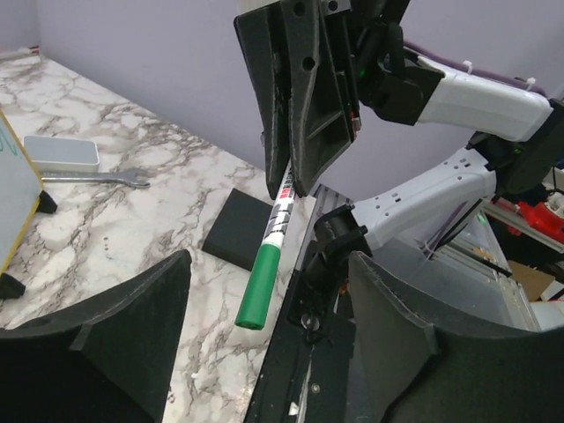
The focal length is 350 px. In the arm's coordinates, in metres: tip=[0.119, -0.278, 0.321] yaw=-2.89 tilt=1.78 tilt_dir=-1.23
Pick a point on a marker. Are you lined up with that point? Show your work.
Marker: at (251, 317)
Going straight down, the gripper lands at: (264, 268)
Error right in the image ≈ -0.003 m
Error up in the image ≈ -0.024 m
Image right, in the arm's axes = (cos(yaw), sin(yaw)) = (cos(-2.89), sin(-2.89)) = (-0.969, -0.249)
Image up, in the arm's axes = (-sin(yaw), cos(yaw)) = (0.249, -0.969)
Move = error right × image right + error up × image up = -0.003 × (-0.969, -0.249) + (-0.024) × (0.249, -0.969) = (-0.003, 0.024) m
Goal = tip + move = (0.119, -0.278) + (-0.003, 0.024) = (0.116, -0.254) m
Distance to move = √((-0.003)² + 0.024²) = 0.024 m
Lined up (within 0.02 m)? 0.024 ≥ 0.02, so no
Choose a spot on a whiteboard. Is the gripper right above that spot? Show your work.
Whiteboard: at (20, 181)
Going straight down, the gripper lands at: (264, 268)
Error right in the image ≈ -0.253 m
Error up in the image ≈ 0.263 m
Image right, in the arm's axes = (cos(yaw), sin(yaw)) = (cos(-2.89), sin(-2.89)) = (-0.969, -0.249)
Image up, in the arm's axes = (-sin(yaw), cos(yaw)) = (0.249, -0.969)
Move = error right × image right + error up × image up = -0.253 × (-0.969, -0.249) + 0.263 × (0.249, -0.969) = (0.311, -0.192) m
Goal = tip + move = (0.119, -0.278) + (0.311, -0.192) = (0.430, -0.470) m
Distance to move = √(0.311² + (-0.192)²) = 0.365 m
Lined up (within 0.02 m)? 0.365 ≥ 0.02, so no
